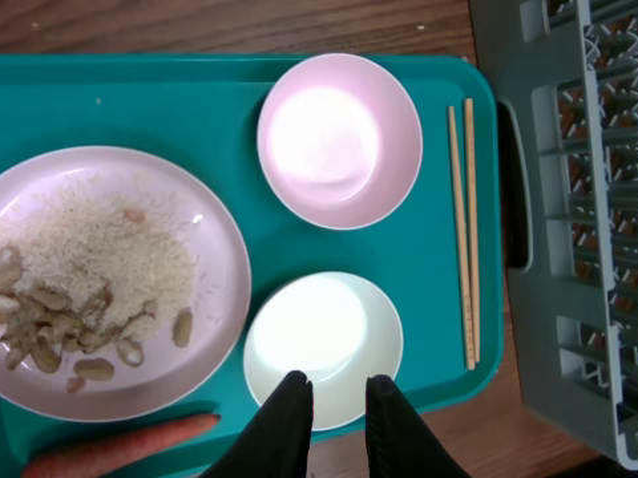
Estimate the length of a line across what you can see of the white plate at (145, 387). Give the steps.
Actual size ≈ 18.5 cm
Edges: (93, 146), (93, 420)
Size in the image = 420 − 146 = 274 px
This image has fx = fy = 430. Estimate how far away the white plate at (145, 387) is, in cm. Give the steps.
Depth = focal length × actual size / size in the image = 430 × 18.5 / 274 = 29.0 cm
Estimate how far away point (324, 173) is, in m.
0.340
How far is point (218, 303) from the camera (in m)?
0.324
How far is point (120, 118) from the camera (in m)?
0.295
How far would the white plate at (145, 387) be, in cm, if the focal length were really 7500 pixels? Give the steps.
Depth = focal length × actual size / size in the image = 7500 × 18.5 / 274 = 506.4 cm
